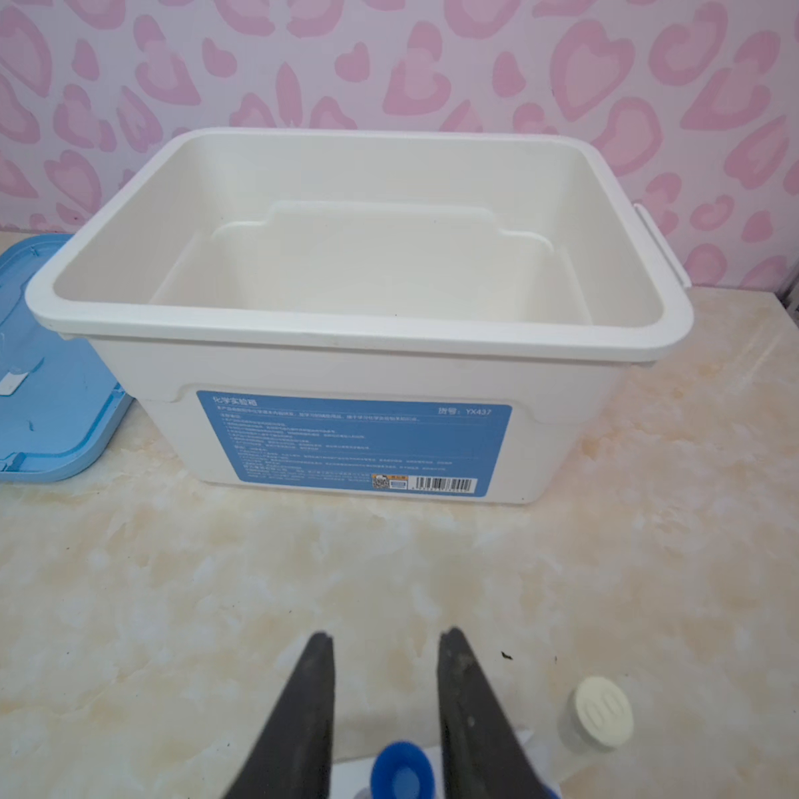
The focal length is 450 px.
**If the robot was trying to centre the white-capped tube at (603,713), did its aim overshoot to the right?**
No.

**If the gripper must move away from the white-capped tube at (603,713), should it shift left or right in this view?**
Left.

